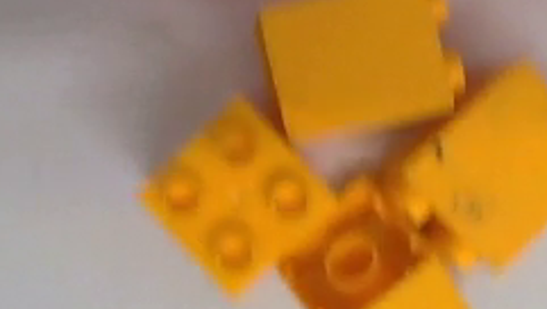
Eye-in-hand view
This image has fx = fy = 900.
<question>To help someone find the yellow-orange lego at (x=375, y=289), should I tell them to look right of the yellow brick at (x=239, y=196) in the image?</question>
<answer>Yes.</answer>
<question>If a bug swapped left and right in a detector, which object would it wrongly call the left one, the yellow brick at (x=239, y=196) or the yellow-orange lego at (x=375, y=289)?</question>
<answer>The yellow-orange lego.</answer>
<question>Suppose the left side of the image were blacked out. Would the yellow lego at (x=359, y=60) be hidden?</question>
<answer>No.</answer>
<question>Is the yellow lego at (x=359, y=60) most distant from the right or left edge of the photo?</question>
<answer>Left.</answer>
